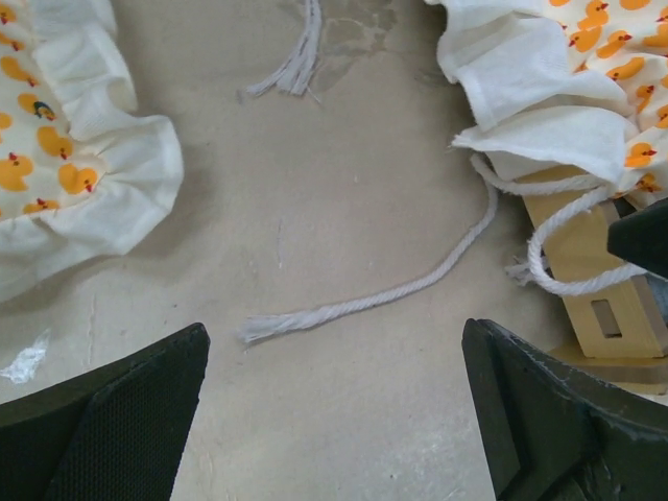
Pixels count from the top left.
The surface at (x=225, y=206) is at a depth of 11.0 inches.
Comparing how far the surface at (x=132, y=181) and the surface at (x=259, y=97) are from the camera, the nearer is the surface at (x=132, y=181).
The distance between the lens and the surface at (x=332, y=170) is 11.7 inches.
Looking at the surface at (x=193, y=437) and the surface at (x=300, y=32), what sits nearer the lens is the surface at (x=193, y=437).
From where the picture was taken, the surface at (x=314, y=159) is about 11.7 inches away.
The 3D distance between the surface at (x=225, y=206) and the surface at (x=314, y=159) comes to 2.6 inches.
